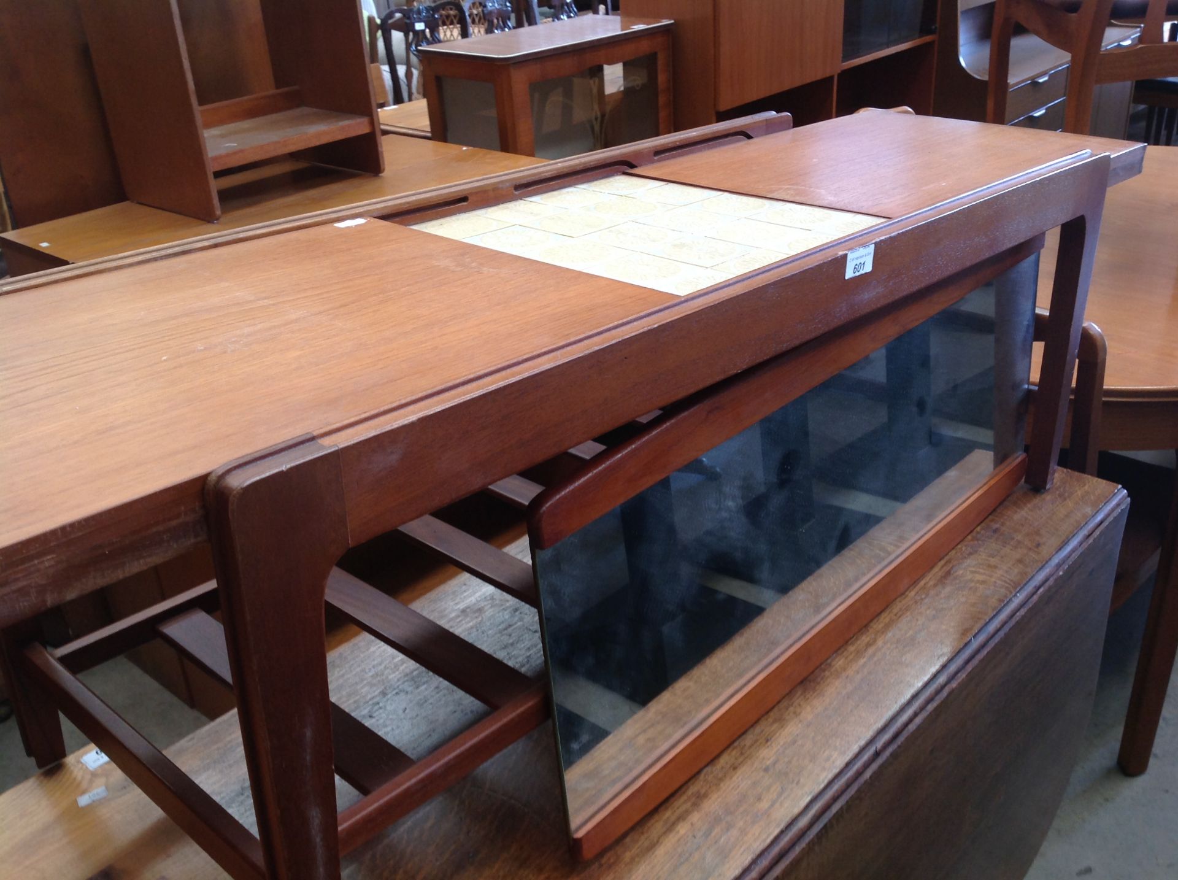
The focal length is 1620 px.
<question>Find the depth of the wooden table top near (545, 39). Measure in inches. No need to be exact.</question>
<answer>121 in</answer>
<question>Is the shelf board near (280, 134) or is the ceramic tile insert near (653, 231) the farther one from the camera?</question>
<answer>The shelf board</answer>
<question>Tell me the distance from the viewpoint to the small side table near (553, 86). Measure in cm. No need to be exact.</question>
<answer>300 cm</answer>
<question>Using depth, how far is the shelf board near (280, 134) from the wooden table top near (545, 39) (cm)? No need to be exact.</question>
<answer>69 cm</answer>
